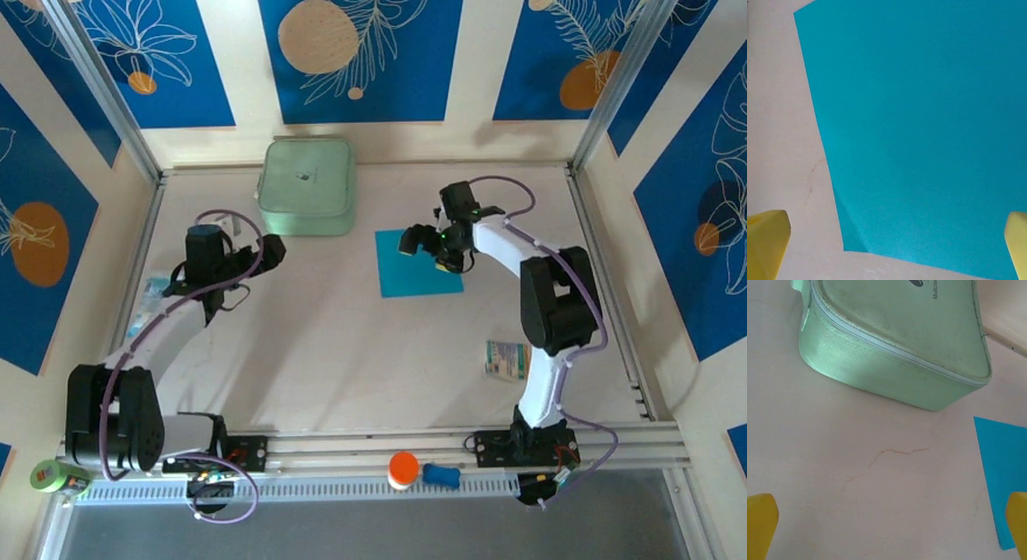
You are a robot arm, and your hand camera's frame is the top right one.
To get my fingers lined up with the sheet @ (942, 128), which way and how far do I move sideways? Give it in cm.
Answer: That's 2.6 cm to the right.
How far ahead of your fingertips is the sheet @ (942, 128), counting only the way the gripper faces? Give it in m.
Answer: About 0.054 m.
